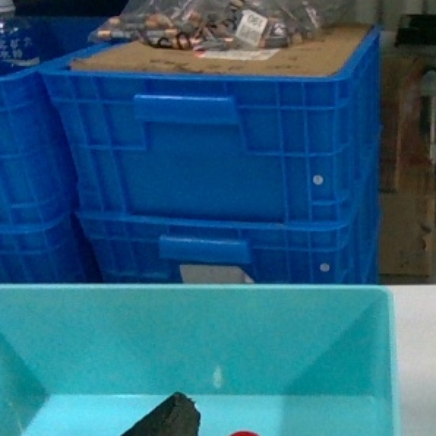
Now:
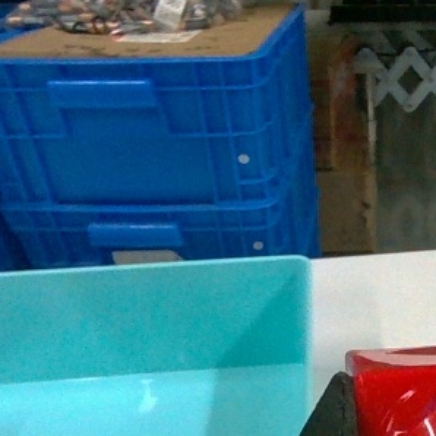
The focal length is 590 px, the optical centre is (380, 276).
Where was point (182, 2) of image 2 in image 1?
[263, 21]
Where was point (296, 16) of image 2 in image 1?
[374, 39]
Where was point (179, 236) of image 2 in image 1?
[247, 253]
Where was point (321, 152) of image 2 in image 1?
[384, 174]
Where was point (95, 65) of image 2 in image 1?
[182, 80]
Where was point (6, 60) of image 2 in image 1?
[96, 73]
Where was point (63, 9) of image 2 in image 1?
[149, 24]
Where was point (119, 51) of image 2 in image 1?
[202, 68]
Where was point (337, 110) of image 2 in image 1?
[403, 132]
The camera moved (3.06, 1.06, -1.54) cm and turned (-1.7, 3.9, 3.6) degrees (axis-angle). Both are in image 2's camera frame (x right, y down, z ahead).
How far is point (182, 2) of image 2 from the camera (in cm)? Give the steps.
In image 1: (263, 21)
Lens distortion: small
Corrected for the turn = (263, 21) rotated by (1.7, -3.9, -3.6) degrees = (202, 5)
Parallax in x = 202 − 182 = 20 px
Pixels from centre = 202 − 380 = -178 px
Depth = (focal length × move right − pixels from centre × move ahead) / parallax = (590 × 3.06 − (-178) × (-1.54)) / 20 = (1805.4 − 274.12) / 20 = 1531.28 / 20 = 76.6 cm
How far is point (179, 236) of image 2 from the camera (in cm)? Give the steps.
In image 1: (247, 253)
Lens distortion: small
Corrected for the turn = (247, 253) rotated by (1.7, -3.9, -3.6) degrees = (202, 245)
Parallax in x = 202 − 179 = 23 px
Pixels from centre = 202 − 380 = -178 px
Depth = (focal length × move right − pixels from centre × move ahead) / parallax = (590 × 3.06 − (-178) × (-1.54)) / 23 = (1805.4 − 274.12) / 23 = 1531.28 / 23 = 66.6 cm
